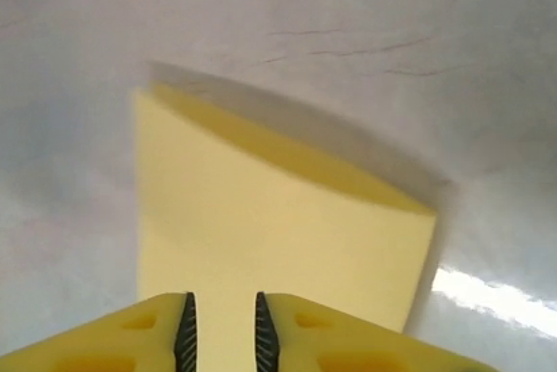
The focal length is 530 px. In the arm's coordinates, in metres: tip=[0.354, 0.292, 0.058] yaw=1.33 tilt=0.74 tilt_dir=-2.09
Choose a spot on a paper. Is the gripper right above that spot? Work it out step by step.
Paper: pixel (252, 211)
Going straight down, the gripper lands at: (361, 221)
Gap right in the image ≈ -0.034 m
Gap up in the image ≈ -0.007 m
Image right, in the arm's axes = (cos(yaw), sin(yaw)) = (cos(1.33), sin(1.33)) = (0.238, 0.971)
Image up, in the arm's axes = (-sin(yaw), cos(yaw)) = (-0.971, 0.238)
Move = gap right × image right + gap up × image up = -0.034 × (0.238, 0.971) + (-0.007) × (-0.971, 0.238) = (-0.001, -0.035) m
Goal = tip + move = (0.354, 0.292) + (-0.001, -0.035) = (0.353, 0.257) m
Length of the move = √((-0.001)² + (-0.035)²) = 0.035 m
Lined up (within 0.02 m)? 0.035 ≥ 0.02, so no
